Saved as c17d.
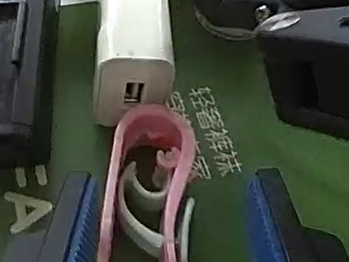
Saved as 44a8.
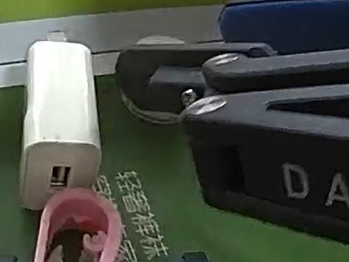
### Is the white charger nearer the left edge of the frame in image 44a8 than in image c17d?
Yes

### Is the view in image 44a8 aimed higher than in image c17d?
Yes

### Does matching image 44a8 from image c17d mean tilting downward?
No

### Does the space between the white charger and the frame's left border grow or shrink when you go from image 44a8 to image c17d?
Grow

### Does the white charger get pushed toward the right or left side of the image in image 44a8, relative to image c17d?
Left

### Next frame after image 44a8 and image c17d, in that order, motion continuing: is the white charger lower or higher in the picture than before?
Higher

